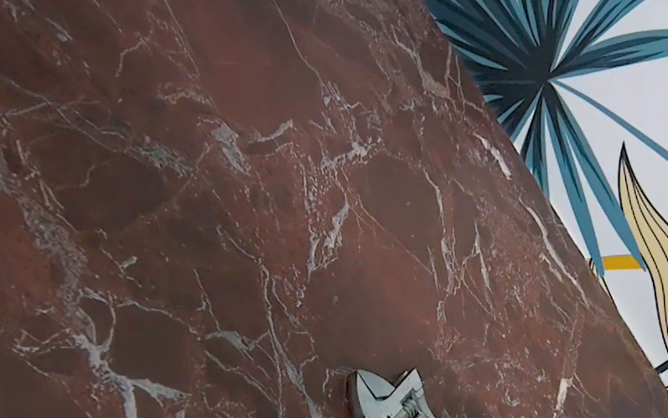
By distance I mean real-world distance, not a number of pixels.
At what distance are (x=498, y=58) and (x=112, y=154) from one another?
1.309 feet

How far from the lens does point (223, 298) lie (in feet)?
1.047

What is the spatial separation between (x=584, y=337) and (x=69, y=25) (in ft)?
1.592

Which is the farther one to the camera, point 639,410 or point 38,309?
point 639,410

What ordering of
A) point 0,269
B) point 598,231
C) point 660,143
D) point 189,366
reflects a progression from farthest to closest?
point 598,231
point 660,143
point 189,366
point 0,269

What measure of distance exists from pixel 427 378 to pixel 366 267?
86 millimetres

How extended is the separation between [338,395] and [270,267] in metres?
0.085

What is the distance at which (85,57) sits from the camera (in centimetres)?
32.9

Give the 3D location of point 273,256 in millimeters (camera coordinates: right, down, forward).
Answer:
(-36, 29, 350)

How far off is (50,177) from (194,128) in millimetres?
88

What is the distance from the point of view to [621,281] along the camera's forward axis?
61.0 centimetres

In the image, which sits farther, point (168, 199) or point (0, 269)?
point (168, 199)

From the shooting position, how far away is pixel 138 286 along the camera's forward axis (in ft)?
0.965

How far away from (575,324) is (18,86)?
19.06 inches

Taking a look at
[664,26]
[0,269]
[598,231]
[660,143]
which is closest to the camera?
[0,269]

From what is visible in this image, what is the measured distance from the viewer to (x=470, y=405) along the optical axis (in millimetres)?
403

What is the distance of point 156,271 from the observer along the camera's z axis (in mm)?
303

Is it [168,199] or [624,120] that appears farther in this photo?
[624,120]

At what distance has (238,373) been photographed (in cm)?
30.6

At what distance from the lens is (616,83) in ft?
1.734

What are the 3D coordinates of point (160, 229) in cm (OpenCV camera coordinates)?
(-9.2, 1.3, 31.4)

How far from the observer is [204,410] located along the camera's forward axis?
287 millimetres

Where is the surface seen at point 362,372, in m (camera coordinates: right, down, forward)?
(0.019, 0.097, 0.342)
